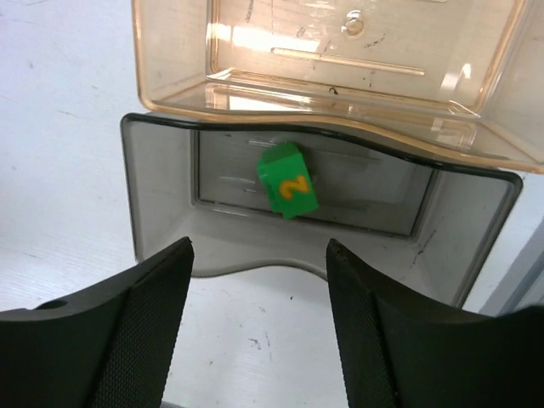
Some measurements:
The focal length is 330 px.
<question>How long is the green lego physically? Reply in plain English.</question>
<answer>I'd put the green lego at 4.1cm.</answer>
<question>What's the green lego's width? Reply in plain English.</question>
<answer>About 2.3cm across.</answer>
